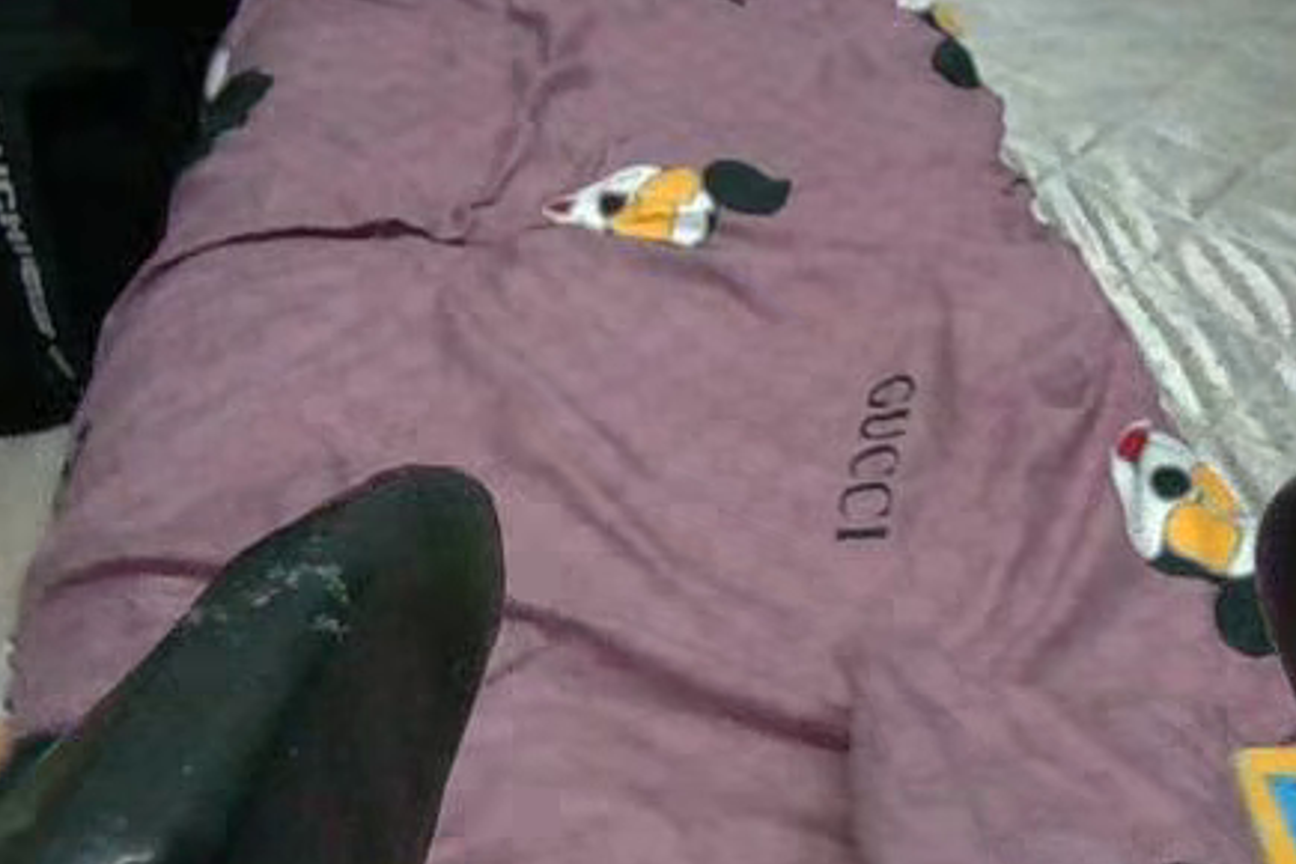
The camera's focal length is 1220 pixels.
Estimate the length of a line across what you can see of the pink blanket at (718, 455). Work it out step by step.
Physical span ≈ 48.5 cm
Edge pixels: (75, 455), (1193, 455)
Apparent span = 1193 − 75 = 1118 px
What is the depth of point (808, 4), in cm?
84.0
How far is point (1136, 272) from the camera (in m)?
0.693
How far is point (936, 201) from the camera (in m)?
0.677
